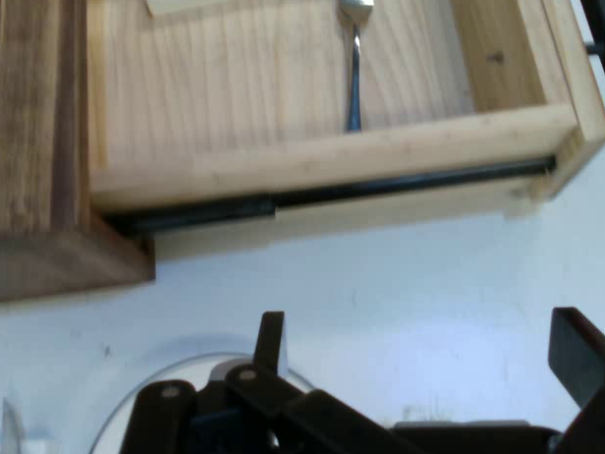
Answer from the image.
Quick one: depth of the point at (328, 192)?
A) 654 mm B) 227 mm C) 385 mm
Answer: C
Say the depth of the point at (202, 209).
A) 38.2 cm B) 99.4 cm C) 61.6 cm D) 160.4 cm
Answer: A
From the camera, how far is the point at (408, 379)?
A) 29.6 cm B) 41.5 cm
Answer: B
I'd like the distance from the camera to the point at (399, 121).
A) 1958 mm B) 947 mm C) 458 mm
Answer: C
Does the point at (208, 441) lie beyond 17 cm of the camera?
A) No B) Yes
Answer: A
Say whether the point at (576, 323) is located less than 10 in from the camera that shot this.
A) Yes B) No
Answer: A
